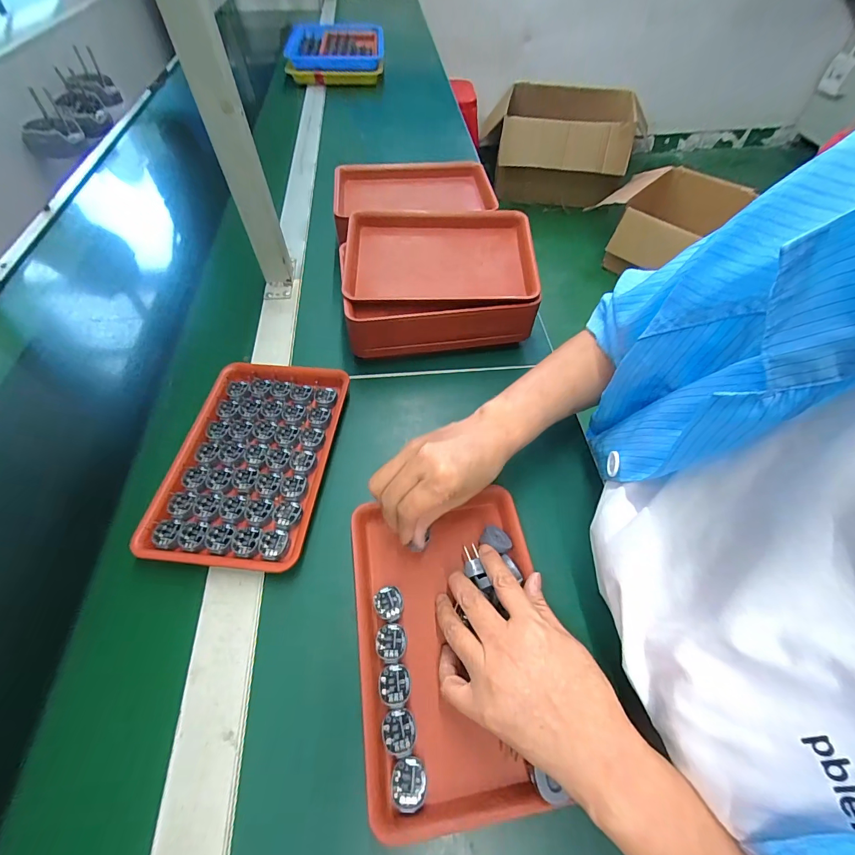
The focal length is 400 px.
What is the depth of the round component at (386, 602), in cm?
34.4
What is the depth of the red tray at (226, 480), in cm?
42.4
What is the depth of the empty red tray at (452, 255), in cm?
50.8
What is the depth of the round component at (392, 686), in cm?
30.9
